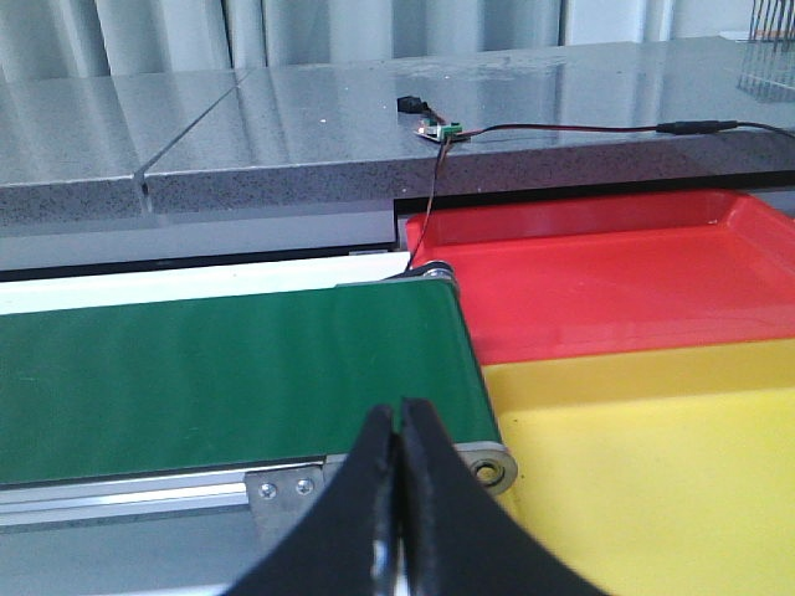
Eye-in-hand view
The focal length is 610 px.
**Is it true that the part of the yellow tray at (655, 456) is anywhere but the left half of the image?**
yes

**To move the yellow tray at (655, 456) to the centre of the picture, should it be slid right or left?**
left

